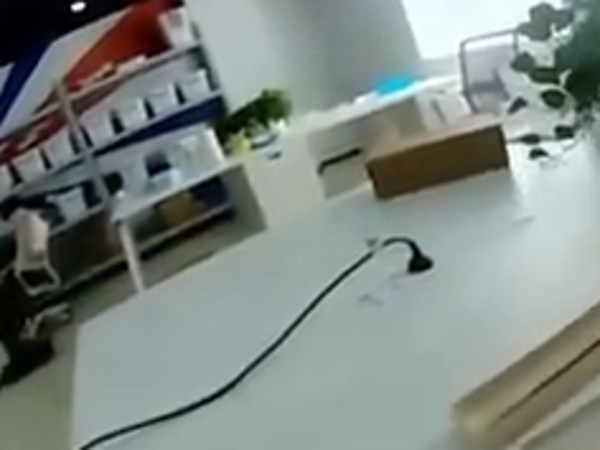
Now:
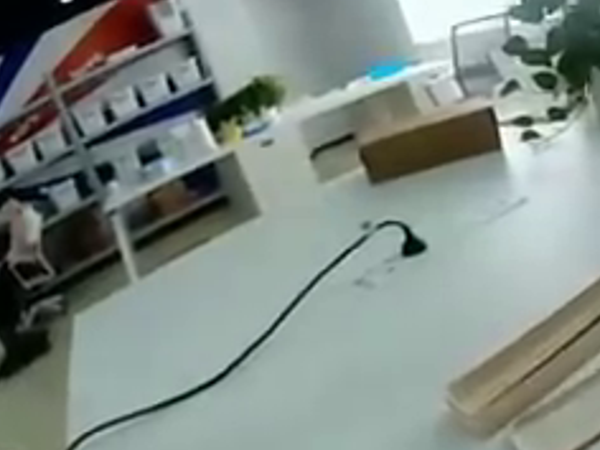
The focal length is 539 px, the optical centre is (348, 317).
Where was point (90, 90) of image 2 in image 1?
[99, 99]
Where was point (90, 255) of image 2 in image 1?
[96, 264]
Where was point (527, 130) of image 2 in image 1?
[535, 148]
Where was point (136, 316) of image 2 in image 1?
[141, 326]
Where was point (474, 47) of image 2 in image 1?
[482, 63]
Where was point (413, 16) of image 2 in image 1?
[421, 31]
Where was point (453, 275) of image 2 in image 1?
[460, 293]
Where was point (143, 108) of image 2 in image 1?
[152, 118]
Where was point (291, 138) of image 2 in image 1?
[298, 151]
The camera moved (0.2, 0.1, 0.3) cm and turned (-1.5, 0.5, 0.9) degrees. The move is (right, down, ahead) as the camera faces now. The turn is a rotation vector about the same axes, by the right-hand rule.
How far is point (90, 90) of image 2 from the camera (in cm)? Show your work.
In image 1: (99, 99)
Lens distortion: too large to triangulate
Depth ≈ 449.9 cm
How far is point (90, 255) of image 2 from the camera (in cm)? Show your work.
In image 1: (96, 264)
Lens distortion: too large to triangulate
Depth ≈ 465.0 cm
